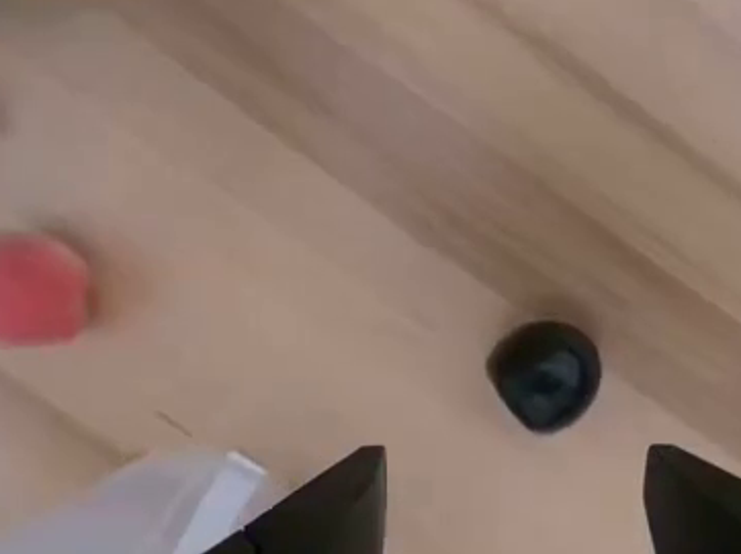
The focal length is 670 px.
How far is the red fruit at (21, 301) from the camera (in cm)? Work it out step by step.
True span ≈ 2.9 cm
Edges: (21, 234), (21, 344)
Apparent span = 344 - 234 = 110 px
Distance from the camera = focal length · true span / apparent span = 670 · 2.9 / 110 = 17.7 cm
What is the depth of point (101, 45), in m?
0.161
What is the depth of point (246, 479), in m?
0.200
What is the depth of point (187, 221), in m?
0.174
